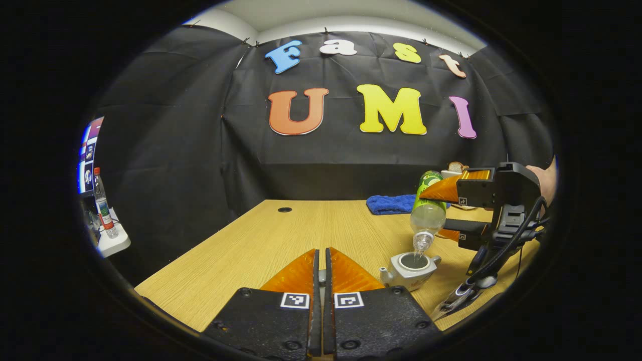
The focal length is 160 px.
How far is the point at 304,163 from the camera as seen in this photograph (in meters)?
0.681

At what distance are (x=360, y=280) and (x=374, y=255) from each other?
0.217 m

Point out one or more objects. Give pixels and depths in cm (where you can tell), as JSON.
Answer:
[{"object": "white appliance", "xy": [449, 174]}, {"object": "teapot lid", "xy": [321, 276]}, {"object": "white teapot", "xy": [409, 268], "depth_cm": 14.4}, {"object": "wooden table", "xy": [261, 245], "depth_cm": 31.0}, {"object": "blue cloth", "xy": [393, 204], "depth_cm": 50.0}, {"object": "bottle", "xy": [428, 215], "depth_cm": 17.1}]

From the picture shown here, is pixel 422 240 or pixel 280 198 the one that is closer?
pixel 422 240

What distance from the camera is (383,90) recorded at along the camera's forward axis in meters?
0.606

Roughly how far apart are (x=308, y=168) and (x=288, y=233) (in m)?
0.374

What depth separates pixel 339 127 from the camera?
2.173 feet

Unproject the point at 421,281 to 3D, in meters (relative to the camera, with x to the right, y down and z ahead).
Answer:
(0.126, 0.137, 0.134)

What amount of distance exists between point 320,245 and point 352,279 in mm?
249

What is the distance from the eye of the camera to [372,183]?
0.667 m

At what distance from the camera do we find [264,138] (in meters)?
0.699

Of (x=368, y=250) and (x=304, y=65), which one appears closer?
(x=368, y=250)

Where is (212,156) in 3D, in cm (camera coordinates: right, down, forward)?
(-52.8, -15.7, 65.2)

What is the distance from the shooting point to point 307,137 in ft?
2.230

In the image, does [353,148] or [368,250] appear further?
[353,148]

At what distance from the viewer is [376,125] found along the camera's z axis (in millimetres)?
636

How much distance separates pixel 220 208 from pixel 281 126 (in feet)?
1.800

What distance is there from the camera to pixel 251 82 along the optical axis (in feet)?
2.175
